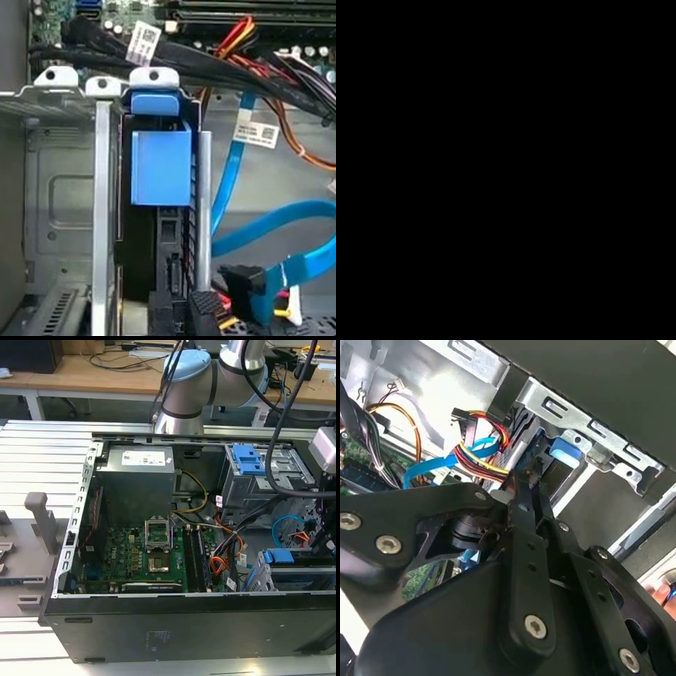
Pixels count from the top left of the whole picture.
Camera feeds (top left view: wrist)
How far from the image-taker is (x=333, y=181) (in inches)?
12.93

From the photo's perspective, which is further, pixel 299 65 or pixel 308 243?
pixel 308 243

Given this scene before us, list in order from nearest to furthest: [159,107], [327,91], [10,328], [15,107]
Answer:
[159,107], [15,107], [327,91], [10,328]

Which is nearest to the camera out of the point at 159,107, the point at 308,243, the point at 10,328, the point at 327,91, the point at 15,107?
the point at 159,107

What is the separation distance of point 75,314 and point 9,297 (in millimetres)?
39

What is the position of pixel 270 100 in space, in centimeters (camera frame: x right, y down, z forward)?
(5.8, -3.9, 26.7)

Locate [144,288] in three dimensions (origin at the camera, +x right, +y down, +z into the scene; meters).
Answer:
(-0.009, 0.043, 0.174)

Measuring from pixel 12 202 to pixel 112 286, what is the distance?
12.8 cm

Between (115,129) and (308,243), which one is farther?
(308,243)

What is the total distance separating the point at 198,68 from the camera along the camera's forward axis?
0.234 meters

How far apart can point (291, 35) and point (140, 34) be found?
0.115 metres

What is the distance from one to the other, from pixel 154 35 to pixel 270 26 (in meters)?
0.090

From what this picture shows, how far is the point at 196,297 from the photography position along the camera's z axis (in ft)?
0.515

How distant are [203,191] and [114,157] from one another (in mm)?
36

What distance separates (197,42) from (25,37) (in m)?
0.108

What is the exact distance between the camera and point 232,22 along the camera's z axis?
0.289 metres

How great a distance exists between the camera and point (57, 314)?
0.269 metres

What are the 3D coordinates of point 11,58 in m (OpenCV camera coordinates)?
(-0.084, -0.059, 0.245)

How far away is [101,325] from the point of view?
0.171 m

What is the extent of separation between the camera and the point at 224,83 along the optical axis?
0.244 m

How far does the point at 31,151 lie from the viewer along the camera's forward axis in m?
0.314

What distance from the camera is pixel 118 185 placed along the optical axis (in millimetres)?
173
